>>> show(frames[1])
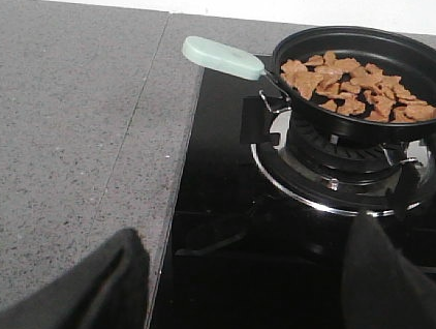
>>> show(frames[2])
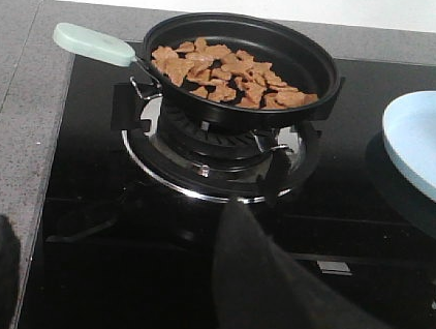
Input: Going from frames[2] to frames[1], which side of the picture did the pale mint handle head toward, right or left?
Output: right
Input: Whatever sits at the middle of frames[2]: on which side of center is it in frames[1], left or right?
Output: right
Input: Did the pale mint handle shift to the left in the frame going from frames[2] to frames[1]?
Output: no
